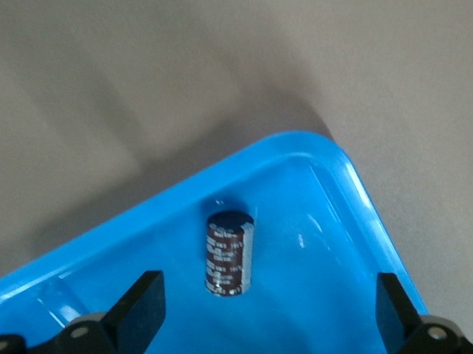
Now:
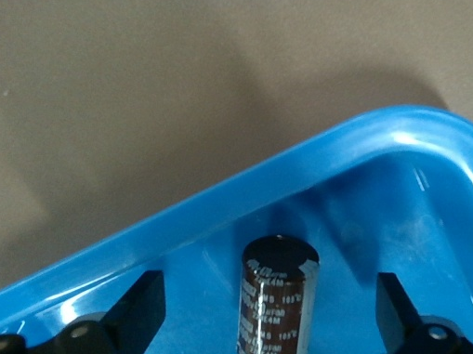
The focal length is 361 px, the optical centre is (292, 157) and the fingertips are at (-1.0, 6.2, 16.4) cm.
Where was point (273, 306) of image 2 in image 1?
[226, 250]
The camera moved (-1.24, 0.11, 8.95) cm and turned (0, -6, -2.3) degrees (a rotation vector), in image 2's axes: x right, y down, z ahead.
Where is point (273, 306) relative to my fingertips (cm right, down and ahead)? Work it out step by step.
Same point in image 1: (226, 250)
Lens distortion: small
With the camera's turn undone = (226, 250) rotated by (0, 6, 2.3) degrees = (261, 247)
Parallax in y = 247 - 306 = -59 px
Pixels from centre = 247 - 157 = 90 px
Depth = (focal length × move down - pixels from centre × move ahead) / parallax = (361 × 0.11 - 90 × 8.95) / (-59) = (39.71 - 805.5) / (-59) = -765.79 / (-59) = 13.0 cm
Right of the camera = (x - centre x) × depth / focal length = (273 - 292) × 13.0 / 361 = -0.7 cm
Down from the camera = (y - centre y) × depth / focal length = (306 - 157) × 13.0 / 361 = 5.4 cm
Offset = (right, down, depth) - fingertips = (-0.7, 5.4, 13.0) - (-1.0, 6.2, 16.4) = (0.3, -0.8, -3.4) cm
Would the fingertips close on that exact spot? maybe
